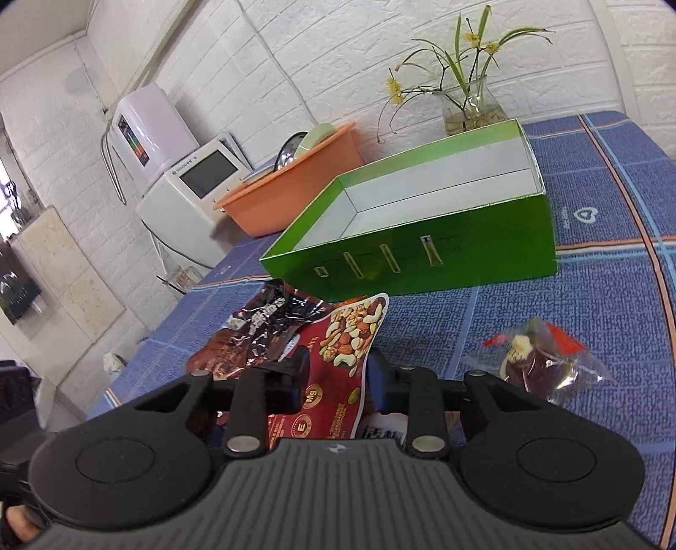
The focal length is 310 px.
### How far back from the lens is the surface at (x=602, y=224)?
0.198 metres.

### Does the green box at (x=423, y=258) lie farther from the camera than the small screen at (x=207, y=174)?
Nope.

### I want to know how far the surface at (x=448, y=39) is from the camera.
0.424 metres.

### how far is the surface at (x=197, y=120) from the green box at (x=423, y=258) in real life
0.952 metres.

